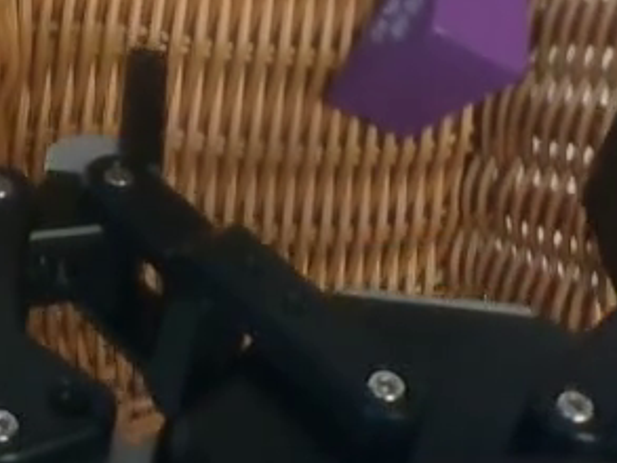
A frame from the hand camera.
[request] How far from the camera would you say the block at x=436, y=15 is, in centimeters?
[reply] 31.4
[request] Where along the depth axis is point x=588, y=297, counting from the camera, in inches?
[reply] 13.3
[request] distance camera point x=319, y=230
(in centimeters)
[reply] 36.1
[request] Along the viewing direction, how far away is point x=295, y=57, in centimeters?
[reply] 33.9
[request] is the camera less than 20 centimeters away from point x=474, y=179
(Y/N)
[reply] N
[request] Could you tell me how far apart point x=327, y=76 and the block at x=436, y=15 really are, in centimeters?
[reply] 4.1
